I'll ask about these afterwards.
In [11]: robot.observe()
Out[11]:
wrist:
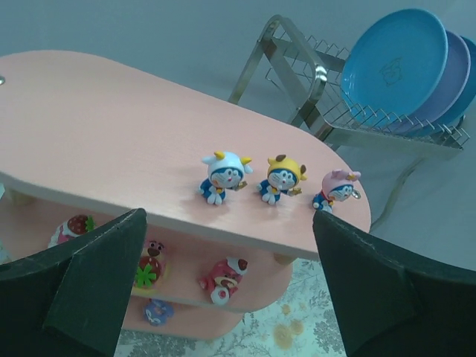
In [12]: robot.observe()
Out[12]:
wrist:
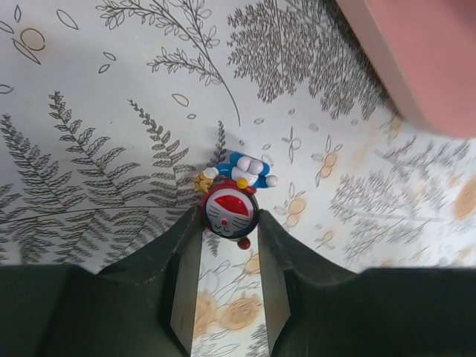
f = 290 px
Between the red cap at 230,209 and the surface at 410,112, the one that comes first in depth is the red cap at 230,209.
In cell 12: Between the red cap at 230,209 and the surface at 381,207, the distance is 0.149 m.
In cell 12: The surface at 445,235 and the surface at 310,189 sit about 0.197 m from each other.
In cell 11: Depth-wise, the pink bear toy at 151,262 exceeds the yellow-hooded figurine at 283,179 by 0.064 m.
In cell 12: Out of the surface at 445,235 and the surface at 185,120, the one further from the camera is the surface at 445,235.
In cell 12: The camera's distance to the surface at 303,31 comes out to 0.149 m.
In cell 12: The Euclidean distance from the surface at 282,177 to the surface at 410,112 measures 0.087 m.
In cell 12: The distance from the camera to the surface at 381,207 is 0.226 m.
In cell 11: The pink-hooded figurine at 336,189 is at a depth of 0.267 m.
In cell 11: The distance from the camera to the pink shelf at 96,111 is 0.258 m.
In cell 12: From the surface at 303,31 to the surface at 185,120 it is 0.077 m.
